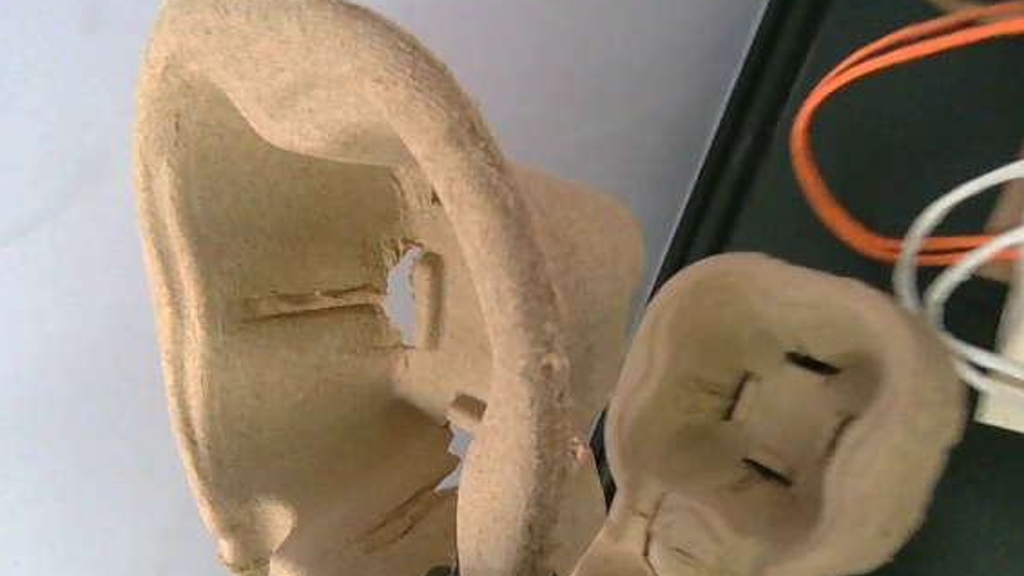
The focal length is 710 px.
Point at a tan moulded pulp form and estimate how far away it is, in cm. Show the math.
Position in the image: (783, 426)
Opposite edges: (607, 453), (868, 570)
Span in pixels = √((868 − 607)² + (570 − 453)²) = 286 px
Actual span ≈ 10.0 cm
Depth = focal length × actual span ÷ span in pixels = 710 × 10.0 ÷ 286 = 24.8 cm
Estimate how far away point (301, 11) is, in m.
0.080
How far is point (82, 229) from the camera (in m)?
0.262
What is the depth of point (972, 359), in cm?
24.8
